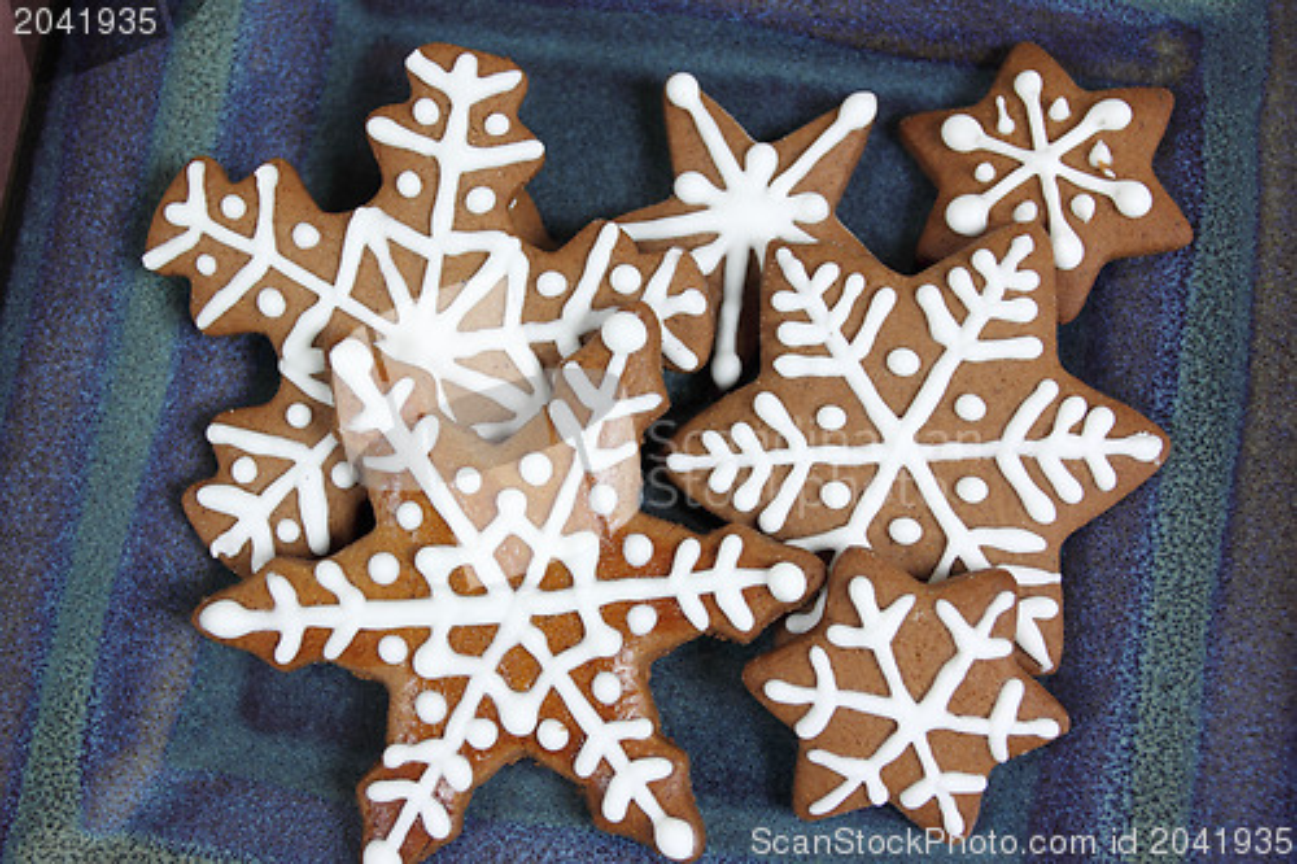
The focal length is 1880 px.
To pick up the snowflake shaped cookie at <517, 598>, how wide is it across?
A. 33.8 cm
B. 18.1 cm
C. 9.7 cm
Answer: C.
